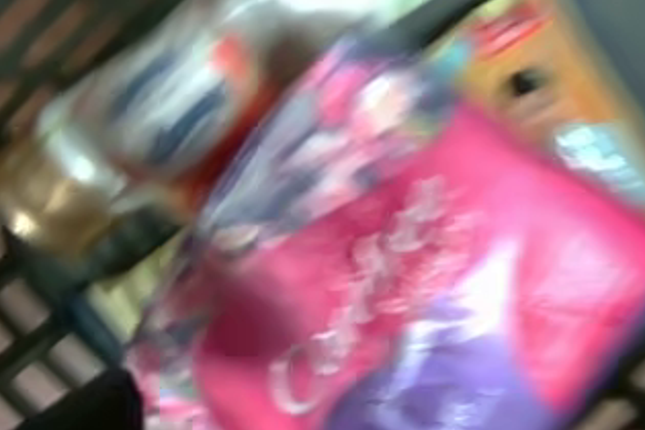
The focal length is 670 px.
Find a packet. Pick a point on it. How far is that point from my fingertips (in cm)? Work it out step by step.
Where the fingertips would meet: at (385, 405), depth ≈ 9.5 cm
Packet: at (404, 302), depth ≈ 17.8 cm
Forward = object depth - fingertip depth = 17.8 - 9.5 = 8.3 cm
Right of the fingertips ≈ 0.4 cm
Down from the fingertips ≈ 0.2 cm
Distance = √(forward² + right² + down²) = √(8.3² + 0.4² + 0.2²) = 8.3 cm
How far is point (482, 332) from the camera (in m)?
0.179
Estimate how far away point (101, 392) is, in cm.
8.4
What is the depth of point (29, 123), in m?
0.226
